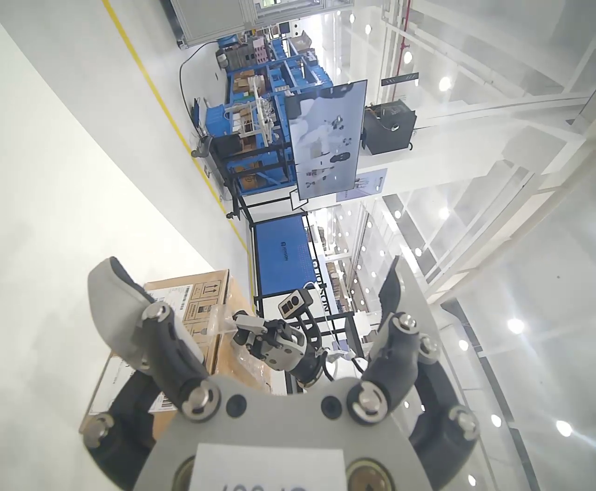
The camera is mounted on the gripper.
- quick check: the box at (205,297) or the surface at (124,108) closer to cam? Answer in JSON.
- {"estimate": "box at (205,297)"}
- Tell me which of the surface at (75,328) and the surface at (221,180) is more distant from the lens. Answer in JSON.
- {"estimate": "surface at (221,180)"}
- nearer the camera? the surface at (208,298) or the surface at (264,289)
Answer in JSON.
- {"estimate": "surface at (208,298)"}
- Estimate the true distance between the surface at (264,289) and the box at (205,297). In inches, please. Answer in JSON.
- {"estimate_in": 133}
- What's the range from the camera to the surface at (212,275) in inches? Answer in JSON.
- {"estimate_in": 15}
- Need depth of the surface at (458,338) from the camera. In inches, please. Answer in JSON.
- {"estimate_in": 260}
